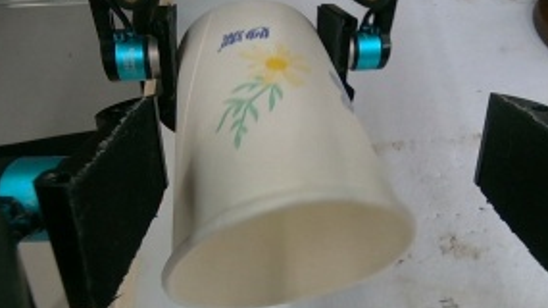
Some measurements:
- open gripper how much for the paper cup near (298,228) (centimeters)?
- About 5.2 centimeters.
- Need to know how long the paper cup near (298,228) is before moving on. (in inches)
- About 3.5 inches.
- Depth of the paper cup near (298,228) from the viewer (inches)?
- About 3.9 inches.
